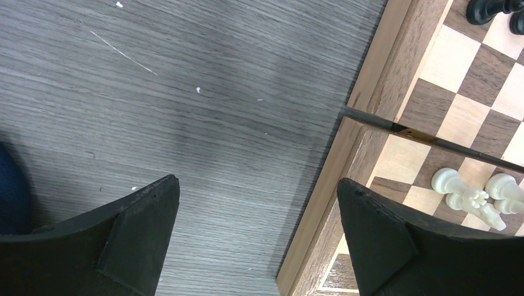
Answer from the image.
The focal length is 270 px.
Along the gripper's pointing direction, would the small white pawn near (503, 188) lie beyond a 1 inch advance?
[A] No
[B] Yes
[A]
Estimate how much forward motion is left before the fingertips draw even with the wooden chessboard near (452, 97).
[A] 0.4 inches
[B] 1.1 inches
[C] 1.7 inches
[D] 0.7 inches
[C]
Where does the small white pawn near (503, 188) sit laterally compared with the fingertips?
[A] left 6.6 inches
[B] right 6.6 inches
[B]
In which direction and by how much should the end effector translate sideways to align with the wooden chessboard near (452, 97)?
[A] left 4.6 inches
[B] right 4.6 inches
[B]
